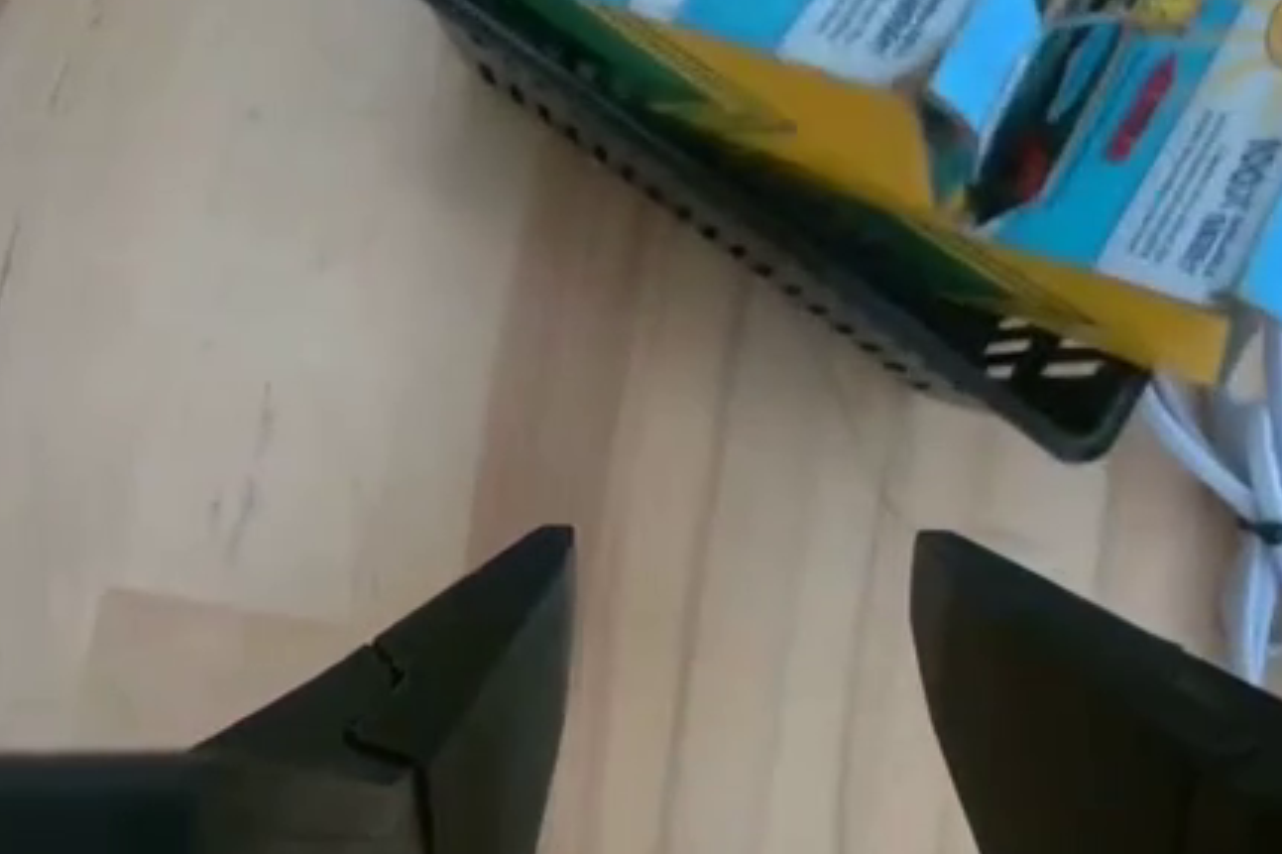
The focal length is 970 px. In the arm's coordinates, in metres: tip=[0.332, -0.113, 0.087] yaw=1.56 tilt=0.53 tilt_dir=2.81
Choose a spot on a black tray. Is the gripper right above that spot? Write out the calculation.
Black tray: pixel (971, 358)
Going straight down, the gripper lands at: (636, 551)
Offset right in the image ≈ 0.054 m
Offset up in the image ≈ 0.035 m
Image right, in the arm's axes = (cos(yaw), sin(yaw)) = (cos(1.56), sin(1.56)) = (0.011, 1.000)
Image up, in the arm's axes = (-sin(yaw), cos(yaw)) = (-1.000, 0.011)
Move = offset right × image right + offset up × image up = 0.054 × (0.011, 1.000) + 0.035 × (-1.000, 0.011) = (-0.034, 0.054) m
Goal = tip + move = (0.332, -0.113) + (-0.034, 0.054) = (0.298, -0.059) m
Distance to move = √((-0.034)² + 0.054²) = 0.064 m
Lined up (within 0.02 m)? 0.064 ≥ 0.02, so no
